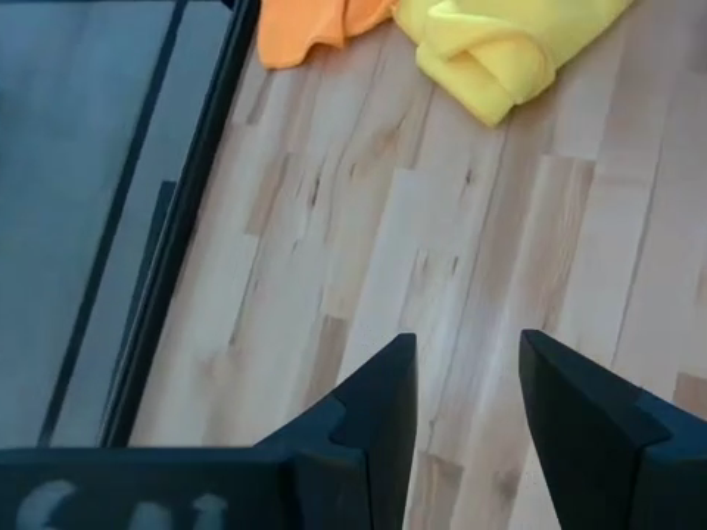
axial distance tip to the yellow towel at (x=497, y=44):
336 mm
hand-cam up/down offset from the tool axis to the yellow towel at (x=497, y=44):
96 mm up
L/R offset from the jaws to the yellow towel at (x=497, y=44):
51 mm right
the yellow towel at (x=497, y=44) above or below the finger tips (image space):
above
